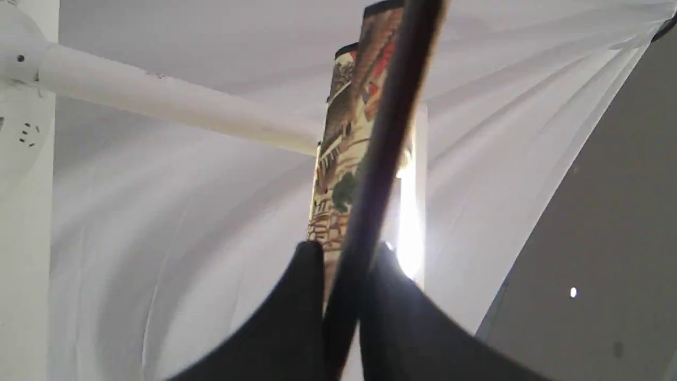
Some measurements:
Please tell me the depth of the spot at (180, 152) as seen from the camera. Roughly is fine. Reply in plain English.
From the look of it, the spot at (180, 152) is 4 ft from the camera.

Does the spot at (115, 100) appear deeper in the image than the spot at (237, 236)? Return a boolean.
False

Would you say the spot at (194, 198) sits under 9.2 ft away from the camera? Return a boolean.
True

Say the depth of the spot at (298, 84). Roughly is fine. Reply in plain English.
The spot at (298, 84) is at a depth of 4 ft.

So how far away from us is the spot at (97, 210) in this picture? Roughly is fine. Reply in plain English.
The camera sees the spot at (97, 210) at a depth of 4 ft.

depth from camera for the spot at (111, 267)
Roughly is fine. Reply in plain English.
Along the camera's viewing axis, the spot at (111, 267) is 5 ft out.

